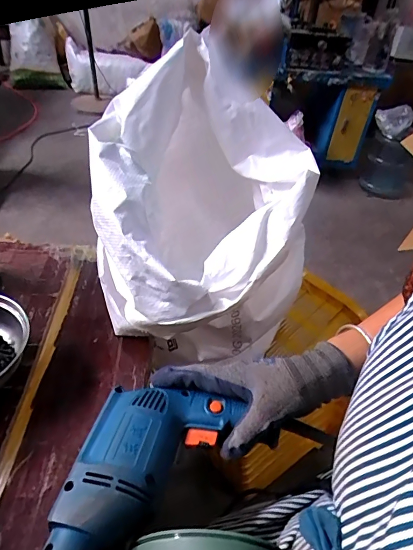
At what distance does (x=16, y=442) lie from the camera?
1.325 feet

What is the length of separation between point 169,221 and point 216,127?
161 mm

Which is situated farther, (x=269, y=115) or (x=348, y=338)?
(x=269, y=115)

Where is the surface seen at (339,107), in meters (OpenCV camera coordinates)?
(0.753, -0.950, 2.225)

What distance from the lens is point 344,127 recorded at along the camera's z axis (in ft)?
7.388

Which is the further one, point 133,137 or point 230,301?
point 133,137

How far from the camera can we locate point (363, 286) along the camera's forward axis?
5.916 ft

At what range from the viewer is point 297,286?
0.599 m

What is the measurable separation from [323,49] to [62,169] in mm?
1583

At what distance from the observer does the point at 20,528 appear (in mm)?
347

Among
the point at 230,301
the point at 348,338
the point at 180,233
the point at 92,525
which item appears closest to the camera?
the point at 92,525

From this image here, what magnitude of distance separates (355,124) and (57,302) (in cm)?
219.1

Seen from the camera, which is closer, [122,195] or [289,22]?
[122,195]

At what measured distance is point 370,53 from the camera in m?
2.094

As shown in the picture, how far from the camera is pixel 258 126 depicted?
0.548m

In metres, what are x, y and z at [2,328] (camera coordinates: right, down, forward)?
(-0.247, 0.066, 0.478)

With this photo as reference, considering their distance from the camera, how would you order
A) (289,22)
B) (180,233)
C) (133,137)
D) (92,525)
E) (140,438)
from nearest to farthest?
(92,525) < (140,438) < (133,137) < (180,233) < (289,22)

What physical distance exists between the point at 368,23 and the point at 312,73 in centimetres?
75.2

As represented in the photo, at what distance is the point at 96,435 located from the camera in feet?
1.172

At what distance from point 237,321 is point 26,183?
2207 mm

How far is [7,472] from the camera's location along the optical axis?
15.09 inches

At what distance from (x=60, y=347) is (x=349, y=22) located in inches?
101.76

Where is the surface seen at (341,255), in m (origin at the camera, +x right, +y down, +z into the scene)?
(0.659, -0.096, 1.925)
